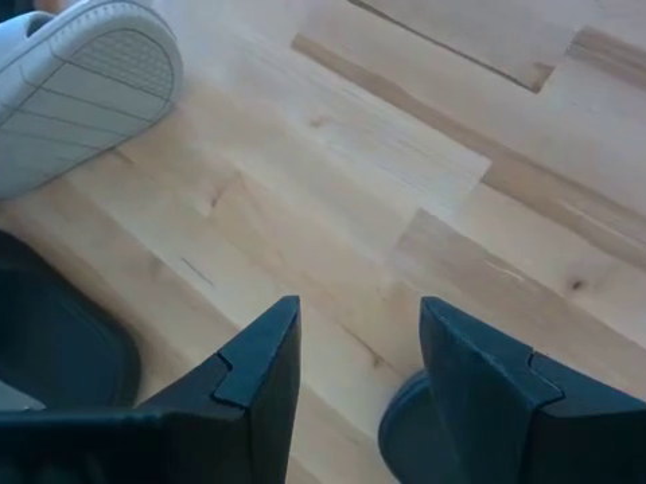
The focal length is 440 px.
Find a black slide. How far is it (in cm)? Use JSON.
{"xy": [22, 331], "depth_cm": 32.6}
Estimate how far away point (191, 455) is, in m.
0.04
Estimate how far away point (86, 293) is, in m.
0.35
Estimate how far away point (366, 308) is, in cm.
27.0
